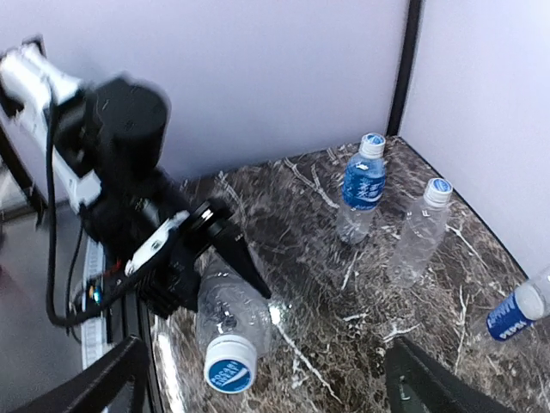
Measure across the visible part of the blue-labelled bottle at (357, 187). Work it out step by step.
Real span ≈ 6.3 cm
Edge pixels: (343, 184), (382, 192)
Span in the image = √((382 − 343)² + (192 − 184)²) = 40 px
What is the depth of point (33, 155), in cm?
53.0
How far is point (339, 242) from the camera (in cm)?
53.2
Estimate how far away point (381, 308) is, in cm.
43.4
